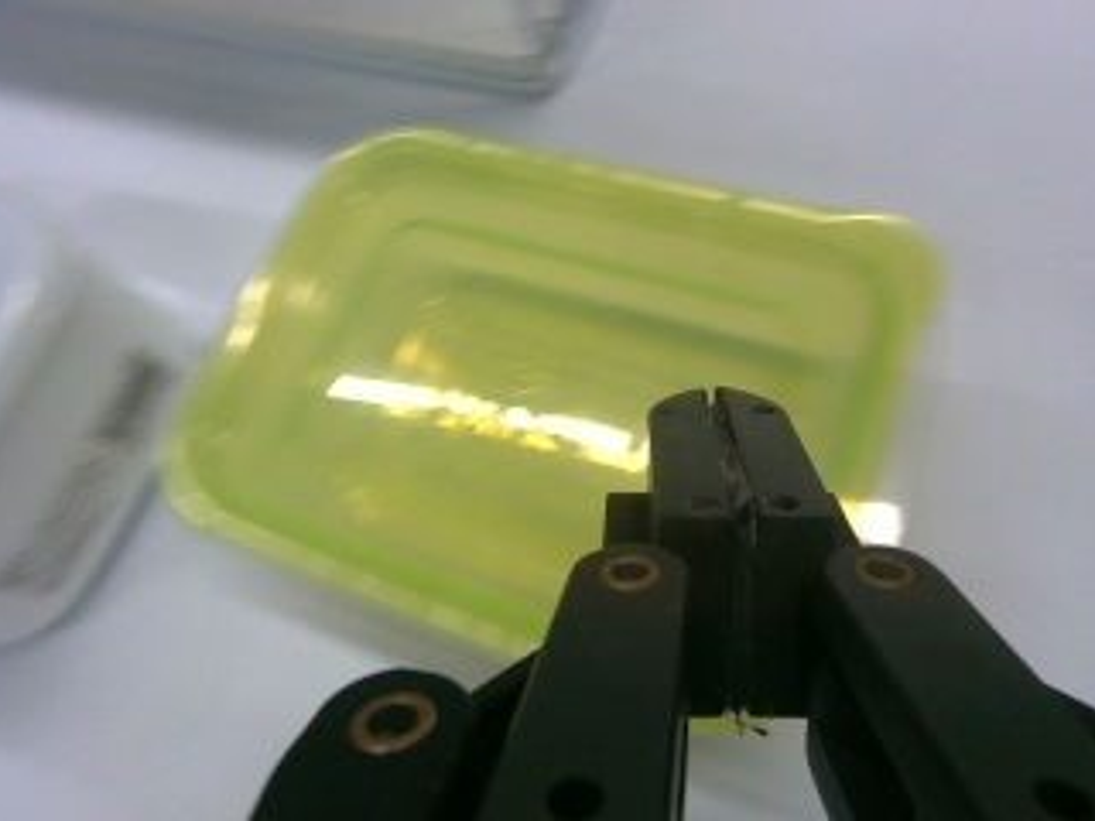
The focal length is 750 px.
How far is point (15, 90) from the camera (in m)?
0.300
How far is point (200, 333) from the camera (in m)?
0.241
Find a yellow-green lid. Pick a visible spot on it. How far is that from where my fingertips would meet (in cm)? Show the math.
Where the fingertips would meet: at (707, 453), depth ≈ 11.2 cm
Yellow-green lid: at (559, 343), depth ≈ 21.1 cm
Forward = object depth - fingertip depth = 21.1 - 11.2 = 9.9 cm
Right of the fingertips ≈ -3.4 cm
Down from the fingertips ≈ -2.5 cm
Straight-line distance = √(forward² + right² + down²) = √(9.9² + (-3.4)² + (-2.5)²) = 10.8 cm
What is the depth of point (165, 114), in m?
0.282
